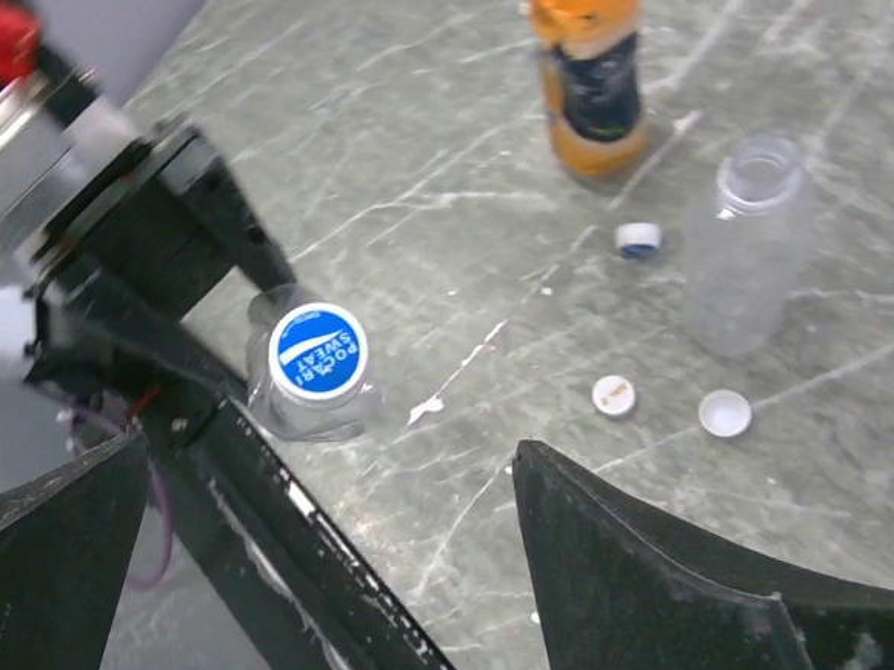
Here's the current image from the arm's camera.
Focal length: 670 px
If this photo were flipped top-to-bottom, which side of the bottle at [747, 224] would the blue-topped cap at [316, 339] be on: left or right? Left
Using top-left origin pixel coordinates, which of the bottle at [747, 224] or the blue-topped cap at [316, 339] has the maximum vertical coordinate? The blue-topped cap
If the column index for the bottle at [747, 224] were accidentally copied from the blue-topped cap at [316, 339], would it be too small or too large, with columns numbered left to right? Too small
